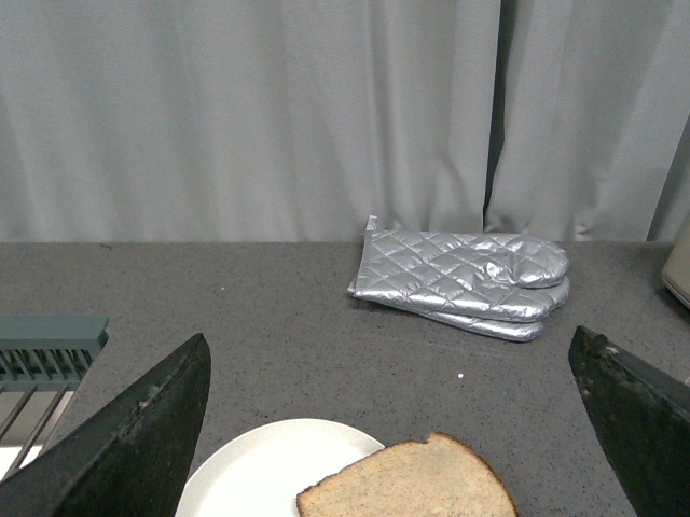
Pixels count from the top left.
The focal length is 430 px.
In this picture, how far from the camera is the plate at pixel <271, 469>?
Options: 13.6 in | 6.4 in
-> 13.6 in
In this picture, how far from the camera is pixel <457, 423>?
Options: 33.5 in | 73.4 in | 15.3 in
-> 15.3 in
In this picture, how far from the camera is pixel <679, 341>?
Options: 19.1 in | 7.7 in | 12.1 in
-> 19.1 in
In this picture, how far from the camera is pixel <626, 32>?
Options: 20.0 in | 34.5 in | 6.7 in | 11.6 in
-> 20.0 in
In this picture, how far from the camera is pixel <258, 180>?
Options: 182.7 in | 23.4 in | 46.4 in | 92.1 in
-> 23.4 in
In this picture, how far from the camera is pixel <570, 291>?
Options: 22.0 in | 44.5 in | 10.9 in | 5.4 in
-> 22.0 in
